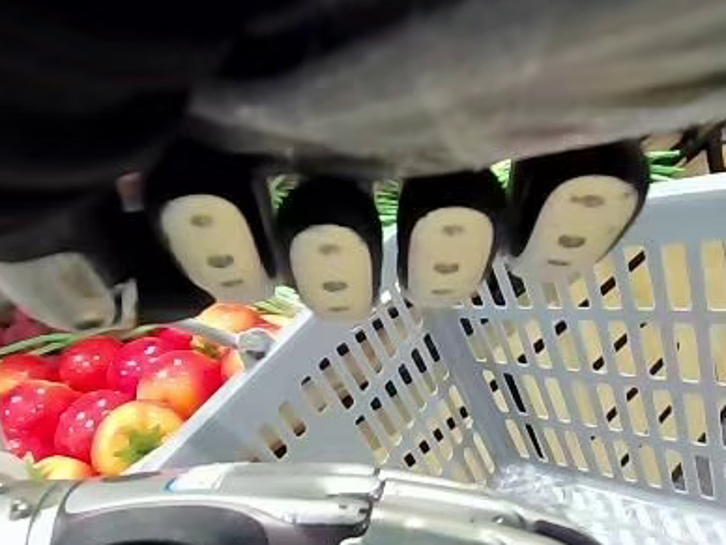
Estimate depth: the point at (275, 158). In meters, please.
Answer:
approx. 0.076 m
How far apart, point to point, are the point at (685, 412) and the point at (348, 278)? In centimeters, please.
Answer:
approx. 28.3 cm
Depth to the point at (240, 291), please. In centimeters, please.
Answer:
approx. 9.7 cm
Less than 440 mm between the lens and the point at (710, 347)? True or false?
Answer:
true
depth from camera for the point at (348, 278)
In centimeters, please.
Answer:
approx. 9.3 cm
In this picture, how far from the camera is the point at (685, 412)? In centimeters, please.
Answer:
approx. 30.4 cm
